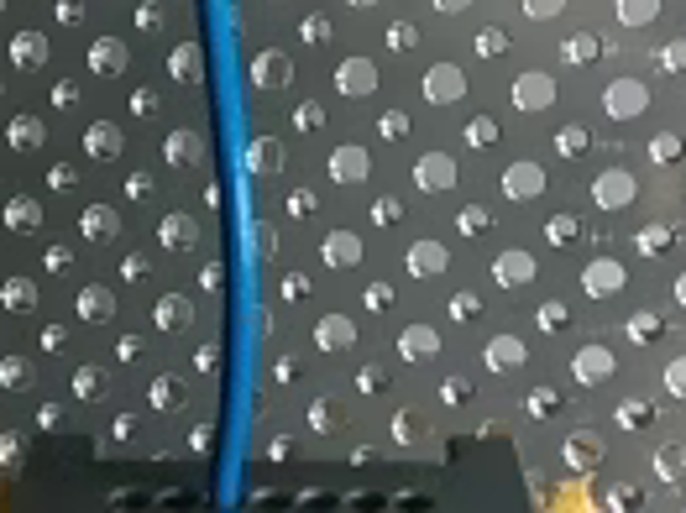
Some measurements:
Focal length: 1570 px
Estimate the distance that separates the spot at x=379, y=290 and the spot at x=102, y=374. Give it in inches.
2.9

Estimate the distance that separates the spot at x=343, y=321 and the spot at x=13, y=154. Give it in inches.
3.6

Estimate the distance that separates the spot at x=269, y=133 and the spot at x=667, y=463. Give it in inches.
4.7

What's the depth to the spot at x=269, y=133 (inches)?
14.5

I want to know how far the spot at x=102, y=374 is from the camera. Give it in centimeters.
38.6

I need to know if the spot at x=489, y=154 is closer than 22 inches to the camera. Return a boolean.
True

